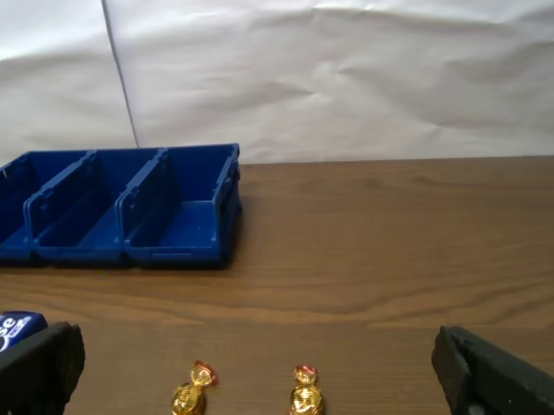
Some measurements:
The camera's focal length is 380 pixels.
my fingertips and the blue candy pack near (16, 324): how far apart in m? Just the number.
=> 0.299
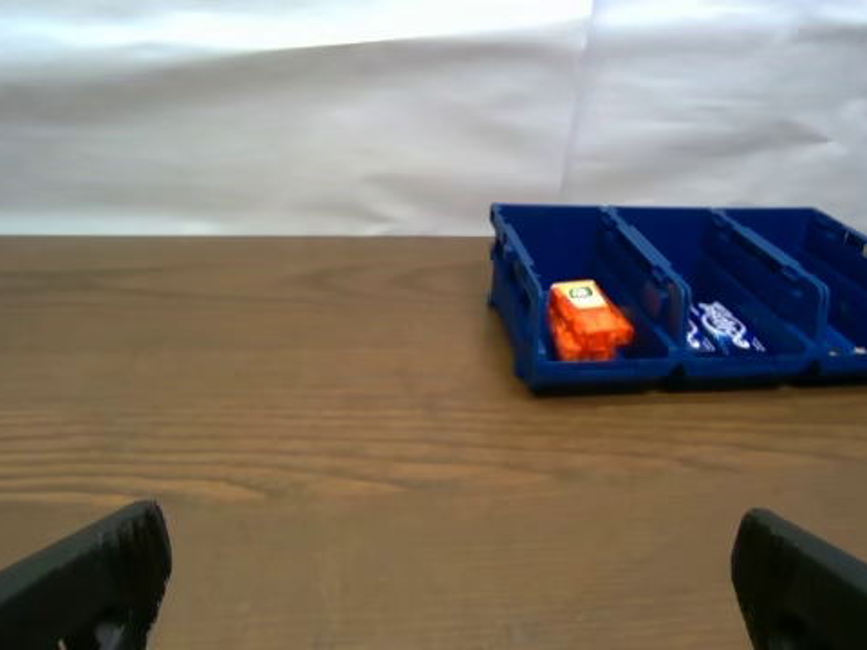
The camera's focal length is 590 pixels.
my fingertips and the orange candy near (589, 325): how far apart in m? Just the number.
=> 0.320
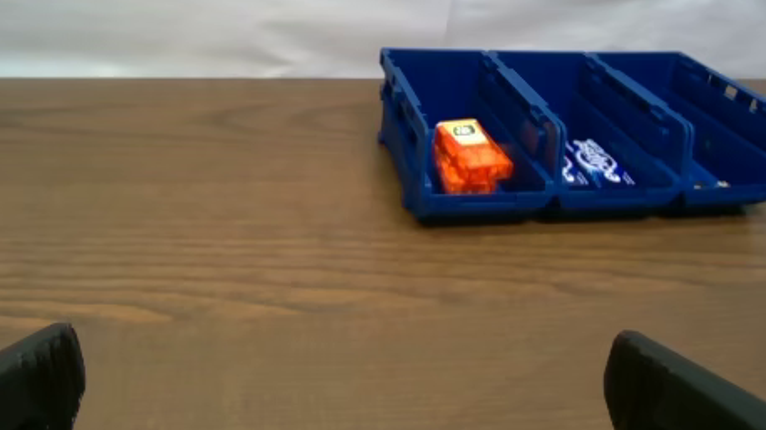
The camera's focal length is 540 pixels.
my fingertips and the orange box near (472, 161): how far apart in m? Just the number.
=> 0.320
